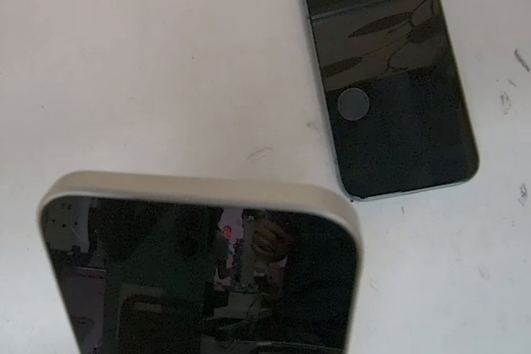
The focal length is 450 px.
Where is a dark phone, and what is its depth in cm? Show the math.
Pixel: (388, 53)
Endpoints: (316, 71), (450, 42)
Apparent size = sqrt((450 - 316)^2 + (71 - 42)^2) = 137 px
Physical size ≈ 7.4 cm
Distance from the camera = focal length * physical size / apparent size = 450 * 7.4 / 137 = 24.3 cm
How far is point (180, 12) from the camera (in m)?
0.281
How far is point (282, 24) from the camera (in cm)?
27.0
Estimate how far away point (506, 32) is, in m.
0.250
